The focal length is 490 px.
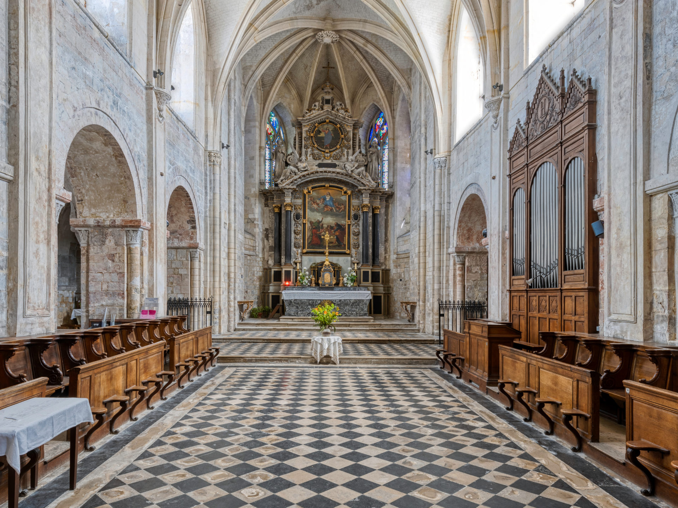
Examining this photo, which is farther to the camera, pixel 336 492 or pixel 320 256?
pixel 320 256

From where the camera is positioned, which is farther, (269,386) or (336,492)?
(269,386)

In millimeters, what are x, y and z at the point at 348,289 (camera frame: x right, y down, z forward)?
(400, 1560, 21641)

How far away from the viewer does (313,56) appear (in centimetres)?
2411

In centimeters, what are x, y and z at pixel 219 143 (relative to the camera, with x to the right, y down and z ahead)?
(-420, -389, 1712)

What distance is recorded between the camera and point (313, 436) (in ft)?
20.1

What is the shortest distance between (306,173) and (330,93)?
486 centimetres

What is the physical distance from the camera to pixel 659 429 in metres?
4.27

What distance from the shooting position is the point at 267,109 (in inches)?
949

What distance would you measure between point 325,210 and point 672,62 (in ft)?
61.1

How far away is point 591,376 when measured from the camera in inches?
211

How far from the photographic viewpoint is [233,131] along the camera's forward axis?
19.1 meters

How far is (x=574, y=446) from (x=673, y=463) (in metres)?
1.89

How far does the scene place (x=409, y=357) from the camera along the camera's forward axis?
39.6 feet

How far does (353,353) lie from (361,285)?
10.7 meters

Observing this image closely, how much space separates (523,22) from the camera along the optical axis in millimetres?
10734

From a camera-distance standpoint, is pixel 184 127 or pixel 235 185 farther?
pixel 235 185

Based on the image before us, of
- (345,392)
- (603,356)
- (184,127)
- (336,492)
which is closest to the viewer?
(336,492)

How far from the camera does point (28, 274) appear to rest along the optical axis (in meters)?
6.55

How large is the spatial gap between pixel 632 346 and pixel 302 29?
19.3 m

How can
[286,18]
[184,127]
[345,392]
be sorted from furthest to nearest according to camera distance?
[286,18], [184,127], [345,392]

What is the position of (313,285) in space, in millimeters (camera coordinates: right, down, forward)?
(-1231, 1482, 23109)

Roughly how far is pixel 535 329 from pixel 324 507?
6.76 metres
